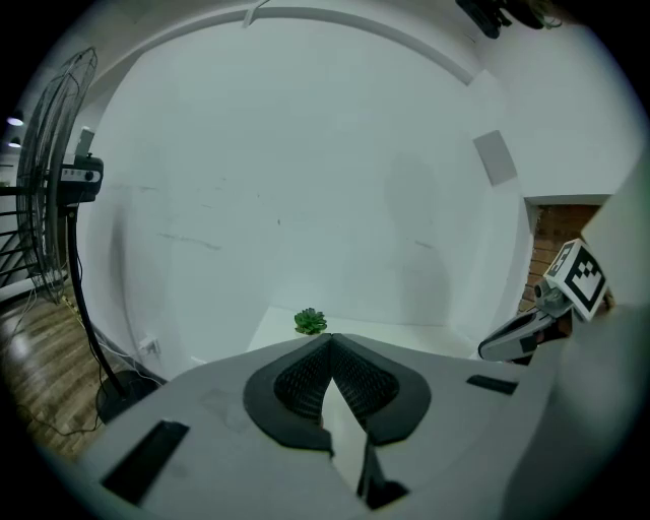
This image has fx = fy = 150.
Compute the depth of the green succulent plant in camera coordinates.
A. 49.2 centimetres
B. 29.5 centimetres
B
